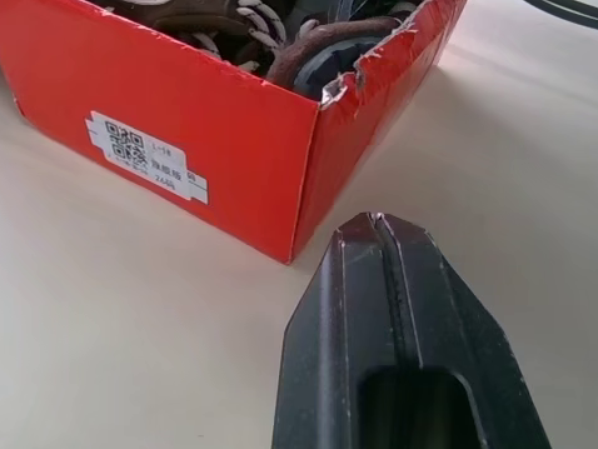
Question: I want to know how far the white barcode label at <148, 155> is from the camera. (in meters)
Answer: ~0.202 meters

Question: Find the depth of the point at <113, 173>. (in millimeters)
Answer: ~222 millimeters

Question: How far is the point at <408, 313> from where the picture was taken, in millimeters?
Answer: ~63 millimeters

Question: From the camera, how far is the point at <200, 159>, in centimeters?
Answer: ~18.6 centimeters

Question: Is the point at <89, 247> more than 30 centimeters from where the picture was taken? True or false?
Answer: False

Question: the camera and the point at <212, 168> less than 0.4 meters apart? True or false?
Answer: True

